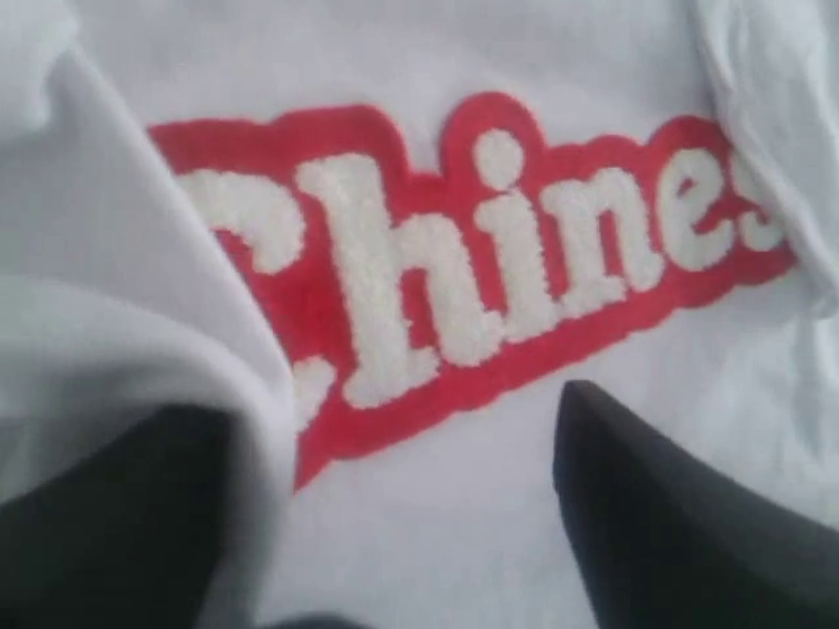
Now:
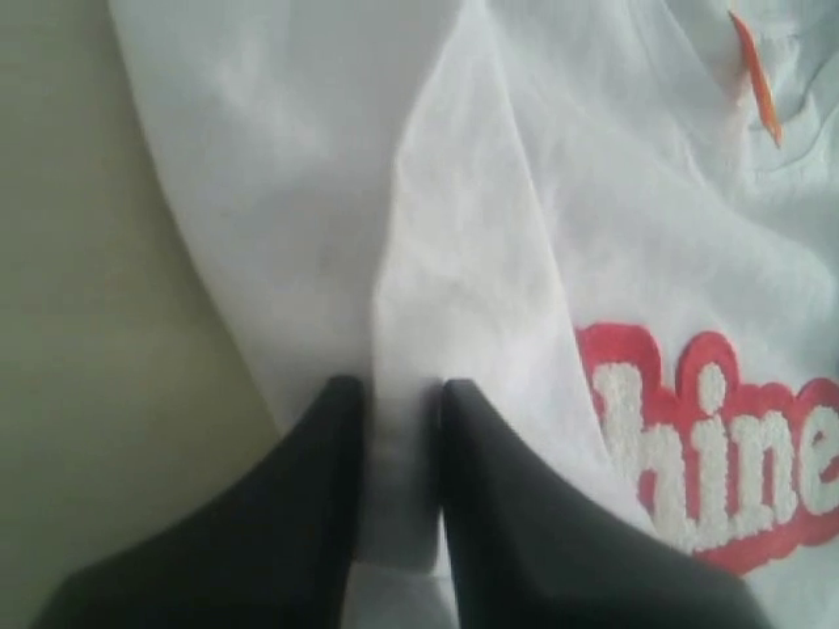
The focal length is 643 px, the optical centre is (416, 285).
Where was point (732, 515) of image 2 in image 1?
[558, 295]
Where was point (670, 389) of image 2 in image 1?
[431, 172]
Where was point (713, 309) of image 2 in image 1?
[482, 64]
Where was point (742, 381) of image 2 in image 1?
[550, 143]
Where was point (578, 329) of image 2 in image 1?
[256, 125]
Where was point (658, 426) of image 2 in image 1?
[416, 217]
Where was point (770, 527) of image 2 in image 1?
[622, 298]
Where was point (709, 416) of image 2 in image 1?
[501, 191]
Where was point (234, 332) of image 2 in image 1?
out of view
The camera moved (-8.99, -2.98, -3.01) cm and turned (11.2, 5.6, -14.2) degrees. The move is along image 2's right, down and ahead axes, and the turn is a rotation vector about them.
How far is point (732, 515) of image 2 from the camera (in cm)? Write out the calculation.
In image 1: (558, 295)
Lens distortion: small
With the camera's turn undone = (558, 295) rotated by (-11.2, -5.6, 14.2) degrees = (474, 448)
Parallax in x = 474 - 732 = -258 px
Pixels from centre = 474 - 416 = 58 px
Depth = (focal length × move right - pixels from centre × move ahead) / parallax = (643 × (-8.99) - 58 × (-3.01)) / (-258) = (-5780.57 - (-174.58)) / (-258) = -5605.99 / (-258) = 21.7 cm
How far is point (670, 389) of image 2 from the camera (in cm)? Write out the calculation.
In image 1: (431, 172)
Lens distortion: small
With the camera's turn undone = (431, 172) rotated by (-11.2, -5.6, 14.2) degrees = (380, 297)
Parallax in x = 380 - 670 = -290 px
Pixels from centre = 380 - 416 = -36 px
Depth = (focal length × move right - pixels from centre × move ahead) / parallax = (643 × (-8.99) - (-36) × (-3.01)) / (-290) = (-5780.57 - 108.36) / (-290) = -5888.93 / (-290) = 20.3 cm
